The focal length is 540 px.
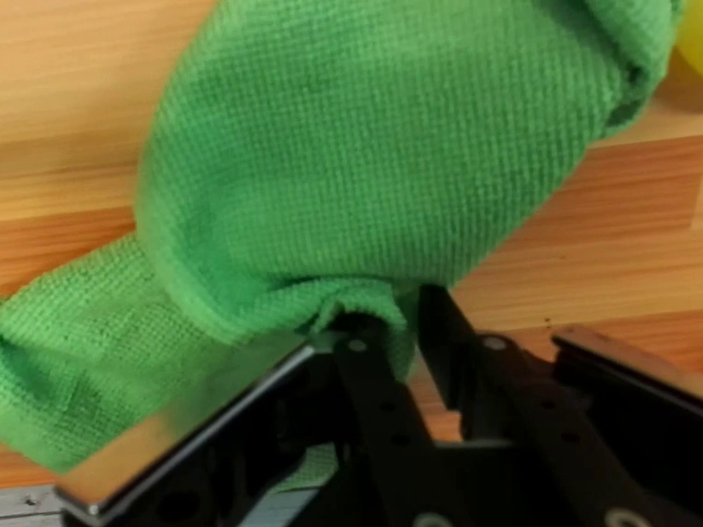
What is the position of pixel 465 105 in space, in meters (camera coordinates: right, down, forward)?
(0.029, -0.040, 0.139)

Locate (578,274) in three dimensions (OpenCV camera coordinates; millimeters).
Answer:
(73, 4, 180)

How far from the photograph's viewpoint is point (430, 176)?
0.479ft

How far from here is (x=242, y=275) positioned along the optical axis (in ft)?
0.502

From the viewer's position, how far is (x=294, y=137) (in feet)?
0.462

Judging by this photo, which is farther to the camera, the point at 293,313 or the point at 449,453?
the point at 293,313

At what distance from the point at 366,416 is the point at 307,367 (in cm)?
2.5

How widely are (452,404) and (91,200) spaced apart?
117 mm

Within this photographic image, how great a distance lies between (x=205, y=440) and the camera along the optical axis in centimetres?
9.2

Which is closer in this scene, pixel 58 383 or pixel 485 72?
pixel 485 72

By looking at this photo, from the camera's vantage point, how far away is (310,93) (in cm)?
13.6

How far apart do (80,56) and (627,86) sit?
0.140m

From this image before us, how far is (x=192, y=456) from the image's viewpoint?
0.088 m

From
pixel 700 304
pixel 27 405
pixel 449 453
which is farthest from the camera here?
pixel 700 304

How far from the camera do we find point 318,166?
0.144 metres

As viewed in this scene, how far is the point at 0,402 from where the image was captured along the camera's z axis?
0.156m

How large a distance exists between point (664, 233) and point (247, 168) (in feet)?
0.429

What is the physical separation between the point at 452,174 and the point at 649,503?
0.092 m

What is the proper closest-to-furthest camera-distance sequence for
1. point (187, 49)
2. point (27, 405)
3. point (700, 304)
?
1. point (187, 49)
2. point (27, 405)
3. point (700, 304)

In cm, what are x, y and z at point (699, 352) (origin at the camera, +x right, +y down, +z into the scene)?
(12.1, 3.1, 19.7)

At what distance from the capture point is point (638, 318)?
189 millimetres

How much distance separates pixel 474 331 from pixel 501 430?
0.043m
